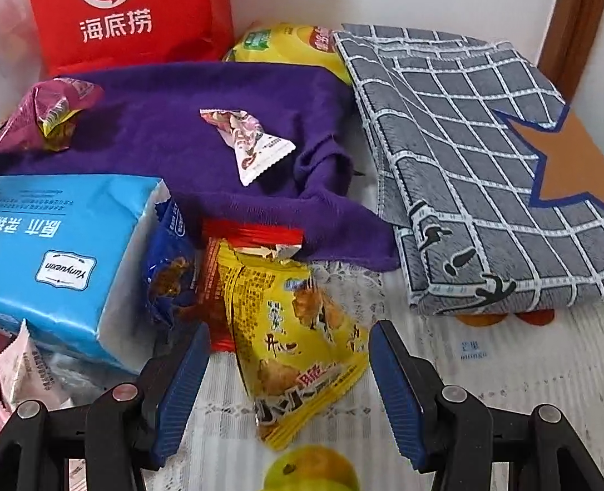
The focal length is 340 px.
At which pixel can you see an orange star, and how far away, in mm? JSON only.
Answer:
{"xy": [577, 162], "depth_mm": 237}

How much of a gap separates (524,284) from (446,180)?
0.251 ft

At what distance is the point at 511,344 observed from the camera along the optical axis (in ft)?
0.542

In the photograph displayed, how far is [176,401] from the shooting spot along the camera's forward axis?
7.6 cm

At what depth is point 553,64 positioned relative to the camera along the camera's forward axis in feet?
1.154

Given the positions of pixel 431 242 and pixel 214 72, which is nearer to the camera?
pixel 431 242

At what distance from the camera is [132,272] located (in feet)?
0.416

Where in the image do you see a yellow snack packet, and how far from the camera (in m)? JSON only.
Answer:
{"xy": [298, 350], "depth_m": 0.108}

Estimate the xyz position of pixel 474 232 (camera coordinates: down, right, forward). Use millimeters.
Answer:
(-7, 93, 169)

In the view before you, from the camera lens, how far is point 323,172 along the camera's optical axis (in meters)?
0.195

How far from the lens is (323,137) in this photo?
0.209 metres

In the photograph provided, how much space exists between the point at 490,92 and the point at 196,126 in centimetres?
30.0

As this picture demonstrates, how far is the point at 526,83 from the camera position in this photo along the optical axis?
284 mm

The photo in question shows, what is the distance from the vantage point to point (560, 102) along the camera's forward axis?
0.912ft

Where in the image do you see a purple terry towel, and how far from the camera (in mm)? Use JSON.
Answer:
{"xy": [183, 105], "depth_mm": 301}

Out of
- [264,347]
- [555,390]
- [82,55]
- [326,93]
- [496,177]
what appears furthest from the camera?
[82,55]

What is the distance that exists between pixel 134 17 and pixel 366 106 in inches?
10.22

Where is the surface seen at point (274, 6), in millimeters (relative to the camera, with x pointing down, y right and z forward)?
(-304, -32, 358)

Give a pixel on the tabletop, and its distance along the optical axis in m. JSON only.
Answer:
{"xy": [532, 394], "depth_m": 0.145}

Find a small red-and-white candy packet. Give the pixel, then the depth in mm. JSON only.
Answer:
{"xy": [252, 141], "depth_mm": 228}

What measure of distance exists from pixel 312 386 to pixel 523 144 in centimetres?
29.0

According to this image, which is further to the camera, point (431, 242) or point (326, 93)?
point (326, 93)
